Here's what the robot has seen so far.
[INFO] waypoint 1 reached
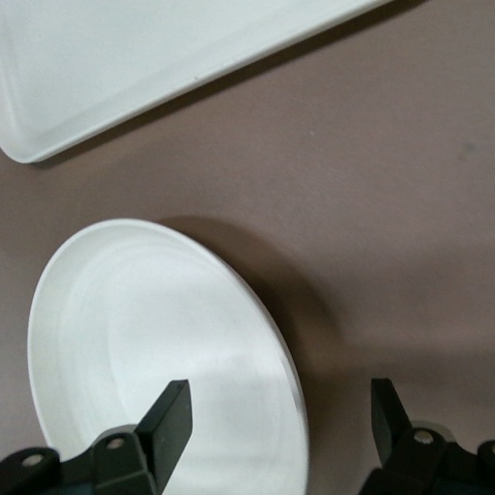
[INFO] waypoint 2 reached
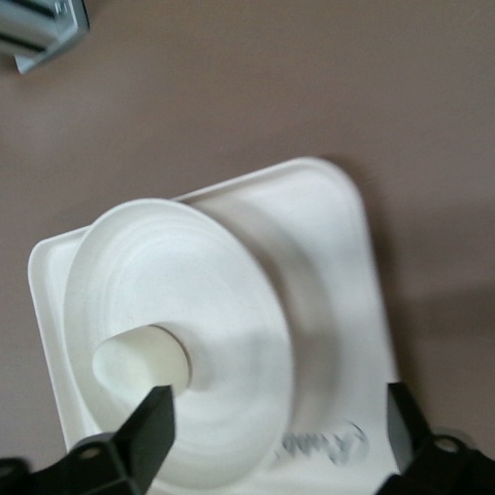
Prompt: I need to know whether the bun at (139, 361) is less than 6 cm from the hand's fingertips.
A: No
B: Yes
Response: A

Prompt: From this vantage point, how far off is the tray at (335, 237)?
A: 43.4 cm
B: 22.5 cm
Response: B

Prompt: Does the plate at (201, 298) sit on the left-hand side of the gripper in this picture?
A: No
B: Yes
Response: B

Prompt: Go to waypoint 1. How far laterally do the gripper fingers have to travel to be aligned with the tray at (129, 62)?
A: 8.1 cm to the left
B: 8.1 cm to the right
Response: A

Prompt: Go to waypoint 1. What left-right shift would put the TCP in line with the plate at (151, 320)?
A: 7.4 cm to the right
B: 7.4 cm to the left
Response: B

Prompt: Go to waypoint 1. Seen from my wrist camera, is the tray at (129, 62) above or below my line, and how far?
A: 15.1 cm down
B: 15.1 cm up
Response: B

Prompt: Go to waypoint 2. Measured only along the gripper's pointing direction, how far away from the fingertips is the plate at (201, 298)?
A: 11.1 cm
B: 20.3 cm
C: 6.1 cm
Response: A

